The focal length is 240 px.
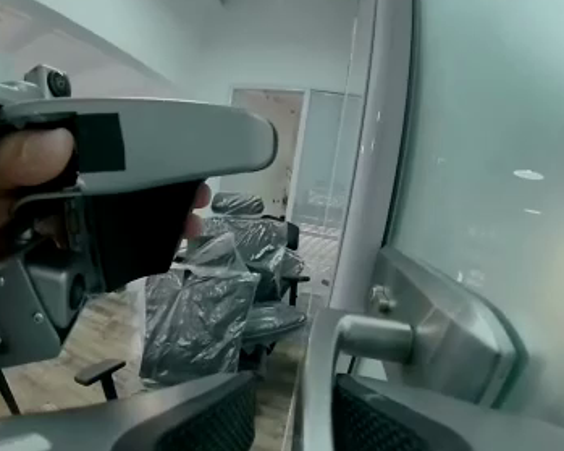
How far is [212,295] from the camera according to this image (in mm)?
1169

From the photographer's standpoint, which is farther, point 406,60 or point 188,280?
point 188,280

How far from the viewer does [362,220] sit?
0.240 metres

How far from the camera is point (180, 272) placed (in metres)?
1.222

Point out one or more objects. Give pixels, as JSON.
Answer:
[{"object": "lever", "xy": [311, 411]}]

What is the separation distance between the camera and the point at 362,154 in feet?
0.791

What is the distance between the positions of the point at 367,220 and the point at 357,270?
0.054 metres

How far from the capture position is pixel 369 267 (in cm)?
24.0

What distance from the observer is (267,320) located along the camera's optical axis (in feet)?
4.211

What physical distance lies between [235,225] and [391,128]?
1.480 metres

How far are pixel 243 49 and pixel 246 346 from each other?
3.280 m

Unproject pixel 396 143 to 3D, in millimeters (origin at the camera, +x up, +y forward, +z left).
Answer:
(82, 219, -109)

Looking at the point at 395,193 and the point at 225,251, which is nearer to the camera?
the point at 395,193

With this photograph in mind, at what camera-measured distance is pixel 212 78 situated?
9.597 feet

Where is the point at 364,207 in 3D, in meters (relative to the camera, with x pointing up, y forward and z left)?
(0.019, 0.238, -0.083)

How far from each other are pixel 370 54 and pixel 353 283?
26.3 cm

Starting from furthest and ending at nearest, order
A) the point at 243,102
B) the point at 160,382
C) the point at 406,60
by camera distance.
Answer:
the point at 243,102 → the point at 160,382 → the point at 406,60

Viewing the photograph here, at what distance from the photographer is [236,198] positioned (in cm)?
173.9
